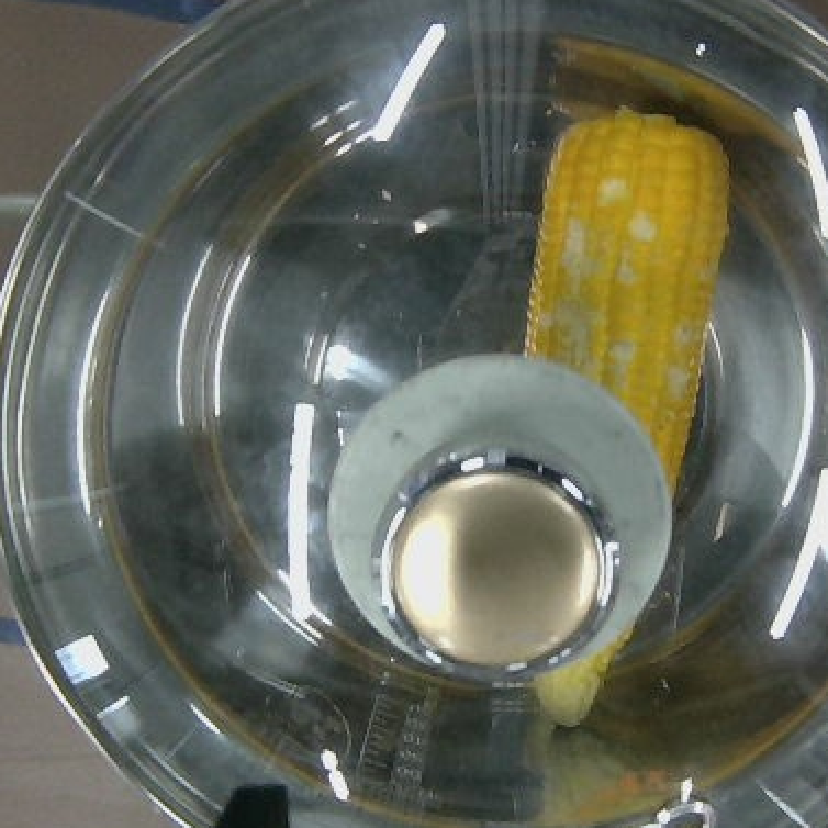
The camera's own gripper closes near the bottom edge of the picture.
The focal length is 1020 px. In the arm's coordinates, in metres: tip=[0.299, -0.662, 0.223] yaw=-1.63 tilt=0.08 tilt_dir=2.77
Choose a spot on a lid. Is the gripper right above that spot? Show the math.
Lid: at (293, 225)
Going straight down, the gripper lands at: (563, 491)
Error right in the picture ≈ -0.079 m
Error up in the picture ≈ 0.097 m
Picture right, in the arm's axes = (cos(yaw), sin(yaw)) = (cos(-1.63), sin(-1.63)) = (-0.059, -0.998)
Picture up, in the arm's axes = (-sin(yaw), cos(yaw)) = (0.998, -0.059)
Move = error right × picture right + error up × picture up = -0.079 × (-0.059, -0.998) + 0.097 × (0.998, -0.059) = (0.101, 0.073) m
New position = tip + move = (0.299, -0.662) + (0.101, 0.073) = (0.400, -0.589) m
Distance to move = √(0.101² + 0.073²) = 0.125 m
Lined up (within 0.02 m)? 0.125 ≥ 0.02, so no
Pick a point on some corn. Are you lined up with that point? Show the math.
Corn: at (633, 225)
Going straight down, the gripper lands at: (563, 491)
Error right in the picture ≈ 0.017 m
Error up in the picture ≈ 0.094 m
Picture right, in the arm's axes = (cos(yaw), sin(yaw)) = (cos(-1.63), sin(-1.63)) = (-0.059, -0.998)
Picture up, in the arm's axes = (-sin(yaw), cos(yaw)) = (0.998, -0.059)
Move = error right × picture right + error up × picture up = 0.017 × (-0.059, -0.998) + 0.094 × (0.998, -0.059) = (0.093, -0.023) m
New position = tip + move = (0.299, -0.662) + (0.093, -0.023) = (0.392, -0.685) m
Distance to move = √(0.093² + (-0.023)²) = 0.096 m
Lined up (within 0.02 m)? 0.096 ≥ 0.02, so no
